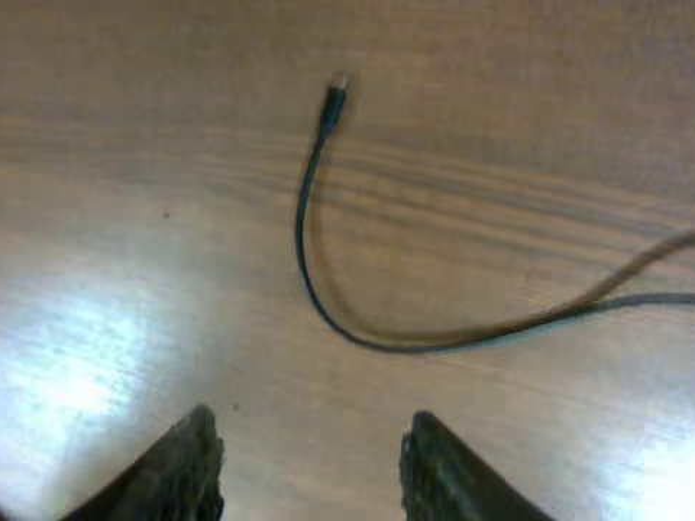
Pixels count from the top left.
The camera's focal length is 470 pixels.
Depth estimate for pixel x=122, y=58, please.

28.5 centimeters

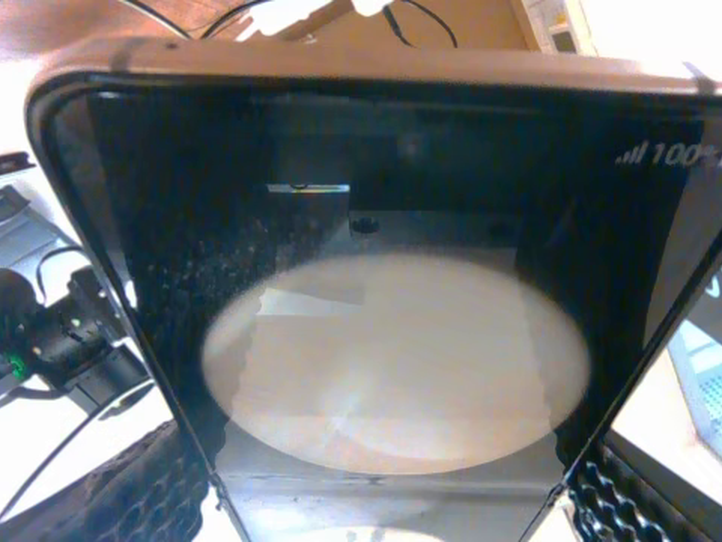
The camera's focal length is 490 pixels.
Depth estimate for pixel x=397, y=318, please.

7.1 centimeters

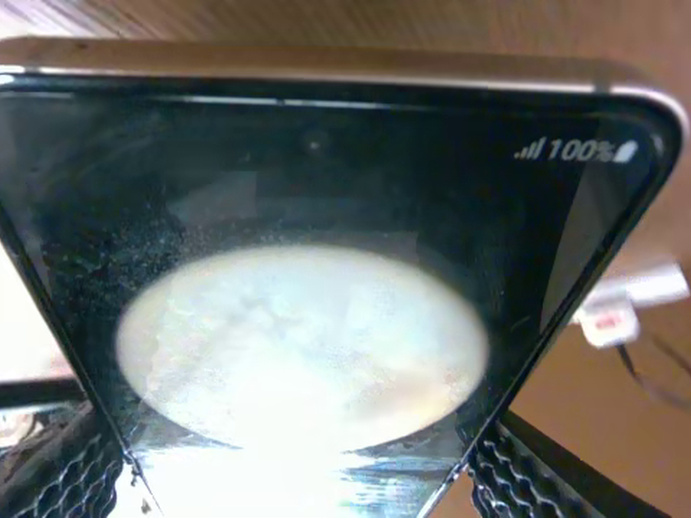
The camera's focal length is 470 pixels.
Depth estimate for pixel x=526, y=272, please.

6.2 centimeters

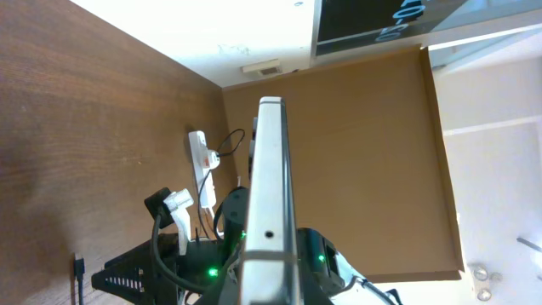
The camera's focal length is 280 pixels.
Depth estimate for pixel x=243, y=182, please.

114.3 centimeters

